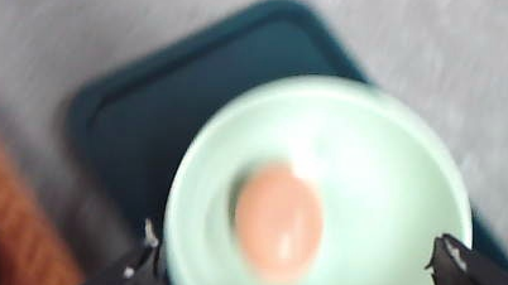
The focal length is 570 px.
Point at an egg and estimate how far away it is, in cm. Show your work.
Location: (278, 206)
Edge pixels: (242, 188), (312, 258)
Size in the image = sqrt((312 - 242)^2 + (258 - 188)^2) = 99 px
Actual size: about 5.4 cm
Distance from the camera = focal length * actual size / size in the image = 570 * 5.4 / 99 = 31.1 cm
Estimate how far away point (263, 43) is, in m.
0.355
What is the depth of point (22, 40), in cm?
33.5
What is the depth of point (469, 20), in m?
0.387
